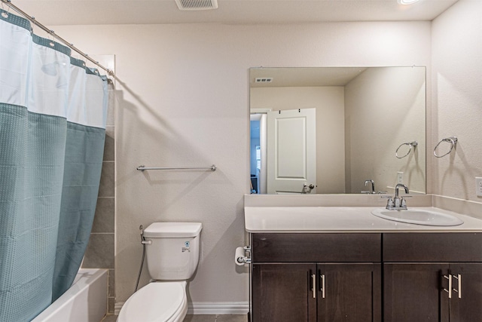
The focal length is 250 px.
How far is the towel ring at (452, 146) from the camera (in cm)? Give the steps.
Endpoints: (435, 157), (455, 136)
Physical size ~ 20.1 cm
Size in the image = sqrt((455 - 435)**2 + (157 - 136)**2) = 29 px
Distance = focal length * physical size / size in the image = 250 * 20.1 / 29 = 173.3 cm
